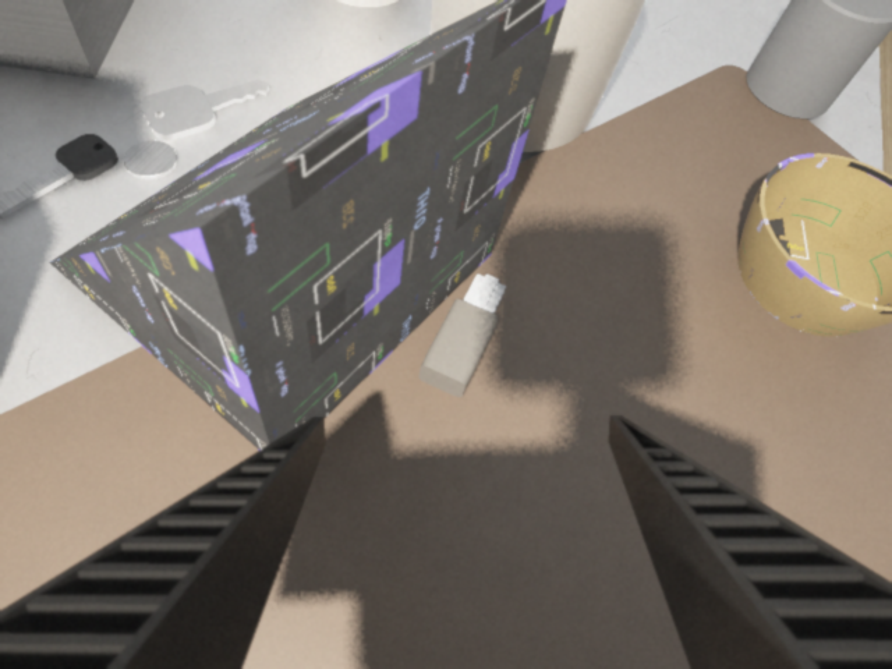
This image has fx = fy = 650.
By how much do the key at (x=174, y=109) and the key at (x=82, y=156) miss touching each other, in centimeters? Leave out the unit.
1.8

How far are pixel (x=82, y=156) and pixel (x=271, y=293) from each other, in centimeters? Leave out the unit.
17.5

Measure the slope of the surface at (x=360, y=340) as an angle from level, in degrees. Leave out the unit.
90

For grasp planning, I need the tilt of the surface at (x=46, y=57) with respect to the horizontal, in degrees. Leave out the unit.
90

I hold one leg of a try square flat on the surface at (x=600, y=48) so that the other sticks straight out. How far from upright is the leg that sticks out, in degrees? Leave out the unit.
88

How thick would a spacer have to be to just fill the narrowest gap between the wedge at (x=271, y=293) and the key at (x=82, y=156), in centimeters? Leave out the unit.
2.4

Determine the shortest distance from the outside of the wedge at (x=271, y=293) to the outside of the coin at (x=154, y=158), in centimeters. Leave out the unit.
0.6

